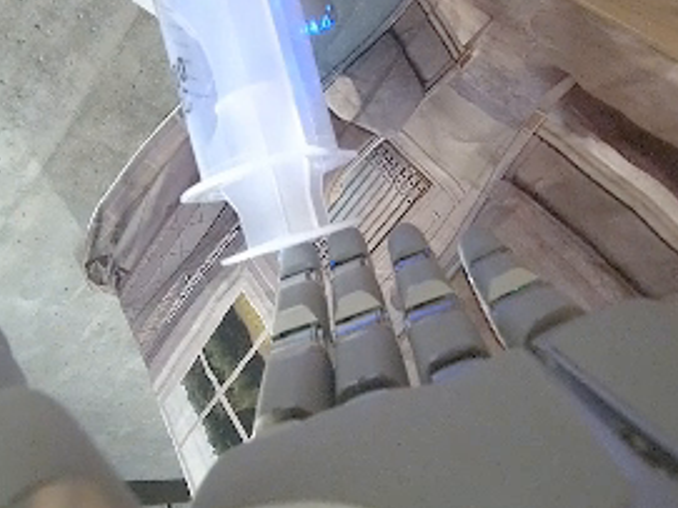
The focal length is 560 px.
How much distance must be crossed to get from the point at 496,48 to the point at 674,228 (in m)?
0.325

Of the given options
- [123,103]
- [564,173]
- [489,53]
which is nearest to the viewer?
[564,173]

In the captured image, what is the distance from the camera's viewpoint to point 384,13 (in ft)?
2.873

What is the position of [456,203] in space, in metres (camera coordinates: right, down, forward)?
(0.146, -0.058, 0.712)

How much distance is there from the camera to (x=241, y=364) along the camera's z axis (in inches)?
33.46

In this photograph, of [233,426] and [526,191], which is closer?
[526,191]

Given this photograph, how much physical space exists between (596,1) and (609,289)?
0.299m

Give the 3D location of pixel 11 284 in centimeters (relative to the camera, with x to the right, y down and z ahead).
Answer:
(-64.0, 5.3, 106.4)

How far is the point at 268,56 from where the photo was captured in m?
0.181

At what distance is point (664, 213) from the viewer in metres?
0.526

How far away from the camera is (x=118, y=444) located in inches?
64.05

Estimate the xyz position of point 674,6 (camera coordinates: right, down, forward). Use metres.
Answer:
(0.295, -0.202, 0.506)

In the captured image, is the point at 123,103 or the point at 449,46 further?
the point at 123,103

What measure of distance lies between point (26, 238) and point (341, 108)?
0.631m

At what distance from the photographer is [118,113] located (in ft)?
3.123

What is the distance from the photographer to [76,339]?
126.1 centimetres

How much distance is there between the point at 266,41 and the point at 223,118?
27 mm

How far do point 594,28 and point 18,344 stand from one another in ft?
3.891

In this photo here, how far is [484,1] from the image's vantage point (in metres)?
0.768

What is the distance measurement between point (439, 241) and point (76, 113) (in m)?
0.629

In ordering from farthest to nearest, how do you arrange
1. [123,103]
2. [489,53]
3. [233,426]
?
1. [123,103]
2. [233,426]
3. [489,53]

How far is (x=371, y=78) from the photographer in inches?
33.41

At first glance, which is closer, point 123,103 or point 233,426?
point 233,426
